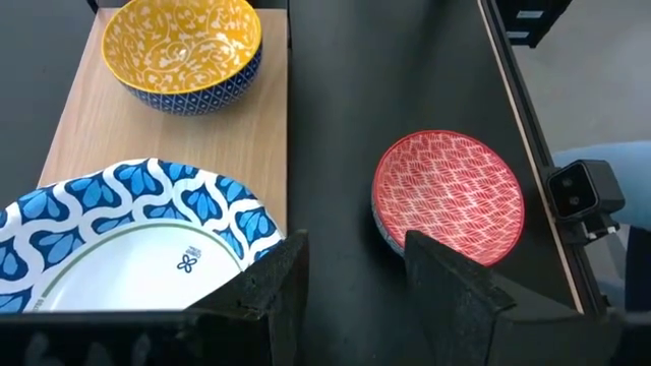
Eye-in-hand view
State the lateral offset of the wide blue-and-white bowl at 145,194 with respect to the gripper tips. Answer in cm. left: 12.4
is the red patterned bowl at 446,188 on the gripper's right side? Yes.
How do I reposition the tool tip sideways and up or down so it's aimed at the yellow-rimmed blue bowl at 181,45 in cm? left: 14.4, up: 7.5
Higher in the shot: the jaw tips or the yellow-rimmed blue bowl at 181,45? The yellow-rimmed blue bowl at 181,45.
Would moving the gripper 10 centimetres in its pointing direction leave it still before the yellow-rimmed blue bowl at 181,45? Yes.
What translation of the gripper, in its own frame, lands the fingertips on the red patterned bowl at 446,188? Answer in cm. right: 10.1, down: 5.3, forward: 19.7
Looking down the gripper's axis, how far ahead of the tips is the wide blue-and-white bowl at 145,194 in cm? 9.4
